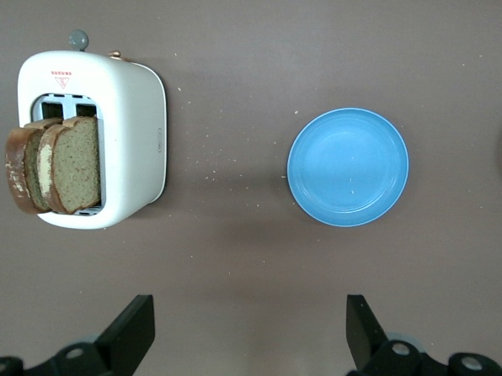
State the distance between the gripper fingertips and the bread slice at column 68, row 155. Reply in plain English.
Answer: Close to 30.1 cm.
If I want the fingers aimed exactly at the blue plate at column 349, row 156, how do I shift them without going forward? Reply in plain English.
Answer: Roughly 13.8 cm to the right and 6.3 cm up.
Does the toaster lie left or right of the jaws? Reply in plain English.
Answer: The answer is left.
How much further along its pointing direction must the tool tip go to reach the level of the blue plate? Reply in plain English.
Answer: Still 39.1 cm.
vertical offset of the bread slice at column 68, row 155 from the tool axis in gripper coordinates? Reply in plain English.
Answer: For the arm to point straight at the bread slice at column 68, row 155, its up/down shift in gripper coordinates is 7.0 cm up.
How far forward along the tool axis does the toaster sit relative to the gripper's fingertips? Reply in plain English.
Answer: It's 22.8 cm.
